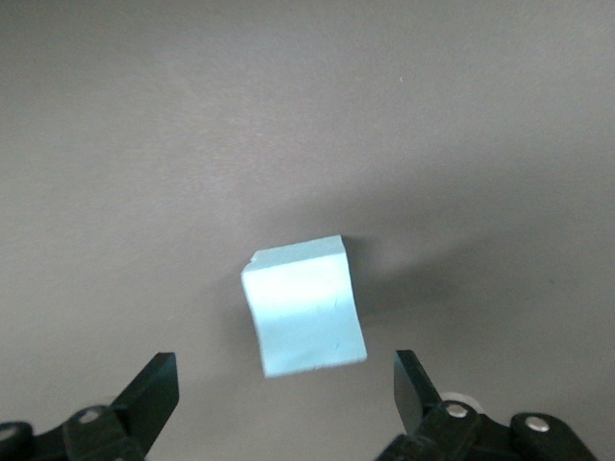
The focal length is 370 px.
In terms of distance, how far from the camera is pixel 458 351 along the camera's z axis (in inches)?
10.16

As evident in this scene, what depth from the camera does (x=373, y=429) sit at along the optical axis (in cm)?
27.0

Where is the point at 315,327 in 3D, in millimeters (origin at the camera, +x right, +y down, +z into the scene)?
(3, 50, 200)

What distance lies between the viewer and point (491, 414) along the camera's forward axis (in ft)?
0.870

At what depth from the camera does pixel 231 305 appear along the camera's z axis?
25.7cm

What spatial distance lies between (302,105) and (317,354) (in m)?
0.150

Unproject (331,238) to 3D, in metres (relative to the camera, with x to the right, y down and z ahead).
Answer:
(0.013, 0.003, 0.241)

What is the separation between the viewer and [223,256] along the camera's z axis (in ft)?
0.825

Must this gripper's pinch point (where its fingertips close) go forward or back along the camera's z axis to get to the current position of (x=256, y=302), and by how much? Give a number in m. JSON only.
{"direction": "forward", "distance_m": 0.034}

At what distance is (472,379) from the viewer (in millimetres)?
261

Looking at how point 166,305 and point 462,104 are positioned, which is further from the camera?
point 166,305

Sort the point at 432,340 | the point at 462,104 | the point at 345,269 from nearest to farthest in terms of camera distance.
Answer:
the point at 345,269
the point at 462,104
the point at 432,340

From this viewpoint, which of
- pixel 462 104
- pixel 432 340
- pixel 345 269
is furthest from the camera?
pixel 432 340

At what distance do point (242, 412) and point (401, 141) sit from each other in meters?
0.220

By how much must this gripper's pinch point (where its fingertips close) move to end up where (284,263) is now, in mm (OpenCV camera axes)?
(-3, -47, 34)

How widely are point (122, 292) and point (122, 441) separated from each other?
0.627 feet

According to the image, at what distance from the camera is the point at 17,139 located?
0.242 meters

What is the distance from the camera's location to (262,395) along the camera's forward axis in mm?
268

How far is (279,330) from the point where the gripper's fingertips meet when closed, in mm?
38

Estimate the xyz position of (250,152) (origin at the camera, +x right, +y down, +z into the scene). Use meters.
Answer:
(-0.039, -0.053, 0.240)

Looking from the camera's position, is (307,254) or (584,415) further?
(584,415)

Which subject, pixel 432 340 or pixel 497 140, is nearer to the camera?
pixel 497 140

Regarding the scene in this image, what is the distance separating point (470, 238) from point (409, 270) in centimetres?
4.5

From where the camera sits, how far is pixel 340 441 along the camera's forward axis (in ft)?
0.892

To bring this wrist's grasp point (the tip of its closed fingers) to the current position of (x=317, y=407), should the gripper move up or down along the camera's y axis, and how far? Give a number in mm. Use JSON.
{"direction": "down", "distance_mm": 63}

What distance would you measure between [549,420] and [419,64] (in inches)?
7.94

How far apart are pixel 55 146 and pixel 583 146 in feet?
1.117
